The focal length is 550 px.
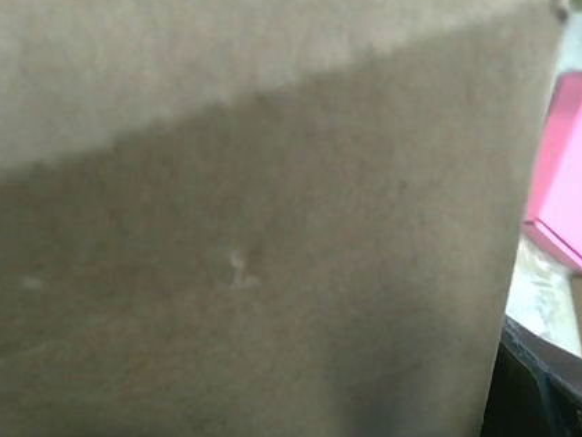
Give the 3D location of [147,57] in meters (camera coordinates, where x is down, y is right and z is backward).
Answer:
(-0.012, -0.010, -0.041)

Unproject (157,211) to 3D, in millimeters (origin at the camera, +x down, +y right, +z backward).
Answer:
(-1, -11, -45)

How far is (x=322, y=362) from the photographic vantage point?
0.063 metres

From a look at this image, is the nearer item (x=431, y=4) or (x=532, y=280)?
(x=431, y=4)

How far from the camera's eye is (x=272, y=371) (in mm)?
61

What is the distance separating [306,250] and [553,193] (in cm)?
39.1

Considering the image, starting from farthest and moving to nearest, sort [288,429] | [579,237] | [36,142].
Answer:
[579,237] > [288,429] > [36,142]

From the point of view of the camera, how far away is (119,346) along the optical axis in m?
0.051

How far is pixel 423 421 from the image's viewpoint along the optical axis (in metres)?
0.080

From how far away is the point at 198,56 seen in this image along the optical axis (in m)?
0.042

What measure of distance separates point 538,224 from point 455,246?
368 millimetres

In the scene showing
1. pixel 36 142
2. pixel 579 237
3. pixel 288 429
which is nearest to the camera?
pixel 36 142

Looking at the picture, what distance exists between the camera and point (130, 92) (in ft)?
0.135

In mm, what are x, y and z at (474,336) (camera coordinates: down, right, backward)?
(16, 25, -71)

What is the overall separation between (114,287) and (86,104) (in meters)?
0.016

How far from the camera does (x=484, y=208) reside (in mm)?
56

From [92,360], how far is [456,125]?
0.039 meters

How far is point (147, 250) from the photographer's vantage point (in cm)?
4.7

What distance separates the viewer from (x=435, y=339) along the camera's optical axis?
0.068 metres

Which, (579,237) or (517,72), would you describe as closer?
(517,72)

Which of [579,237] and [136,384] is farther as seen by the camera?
[579,237]

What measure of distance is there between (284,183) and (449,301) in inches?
1.11
